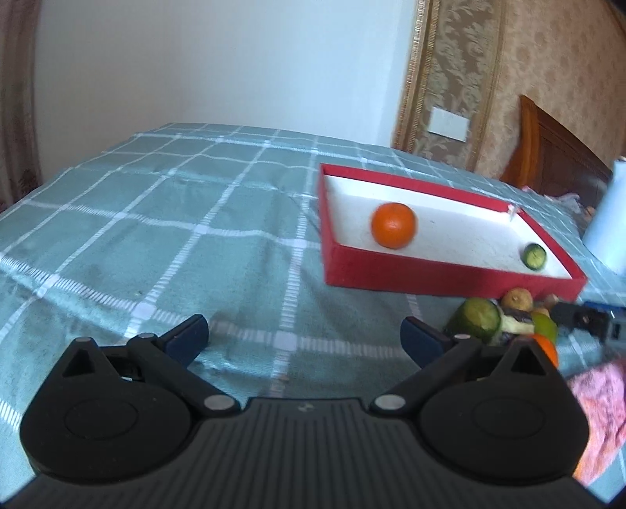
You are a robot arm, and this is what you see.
Which is the closer of the two, point (306, 389) or point (135, 293)?
1) point (135, 293)
2) point (306, 389)
-> 2
Which one is farther, camera-wise: point (388, 371) or point (340, 80)?
1) point (388, 371)
2) point (340, 80)
-> 2
closer to camera: point (396, 120) or point (333, 338)?
1) point (333, 338)
2) point (396, 120)
-> 1
